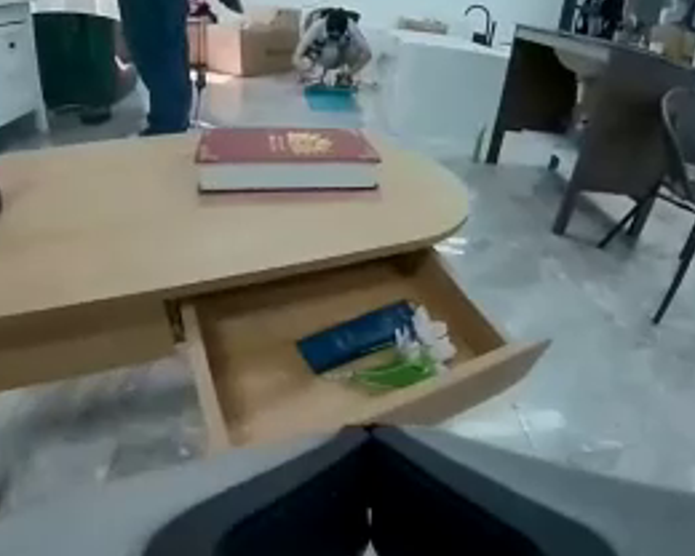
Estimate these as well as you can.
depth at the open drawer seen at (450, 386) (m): 0.392
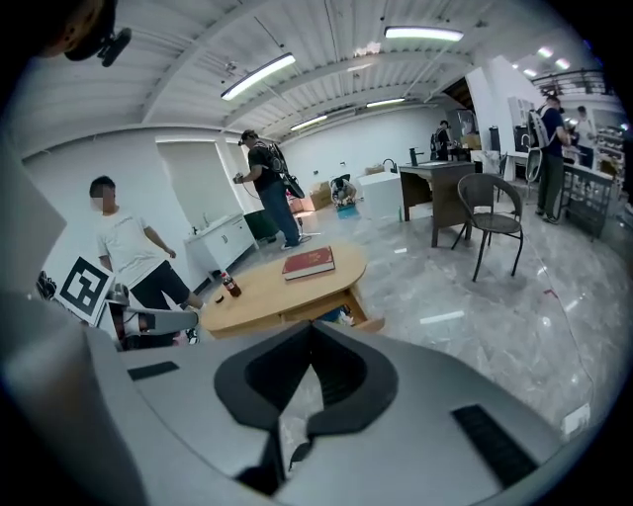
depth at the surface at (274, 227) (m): 3.116
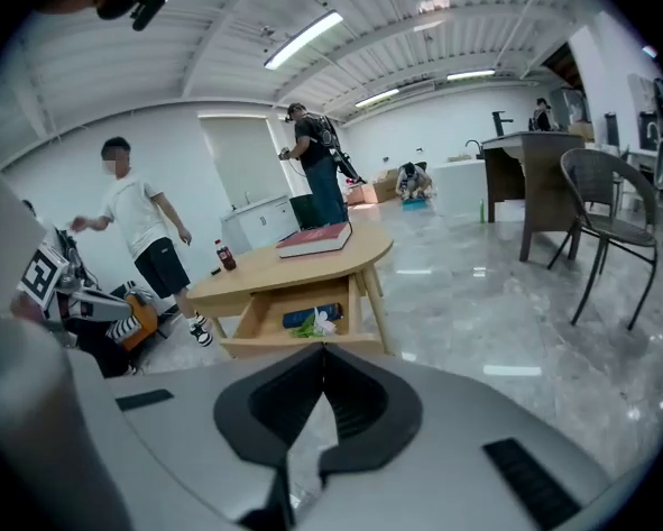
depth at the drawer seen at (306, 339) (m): 0.335
